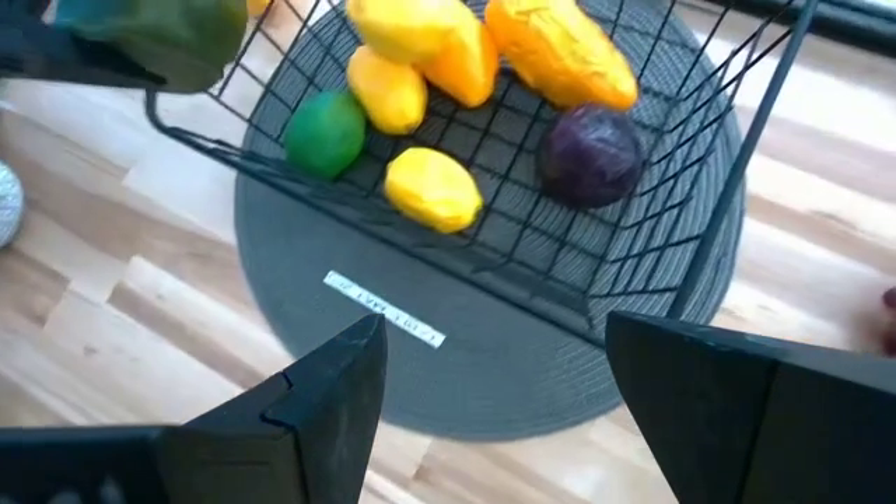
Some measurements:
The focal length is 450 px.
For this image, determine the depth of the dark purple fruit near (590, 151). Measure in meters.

0.267 meters

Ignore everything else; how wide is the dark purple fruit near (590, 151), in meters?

0.064 meters

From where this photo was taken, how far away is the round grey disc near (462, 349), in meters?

0.312 meters

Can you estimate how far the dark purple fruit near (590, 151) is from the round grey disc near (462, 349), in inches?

6.0 inches

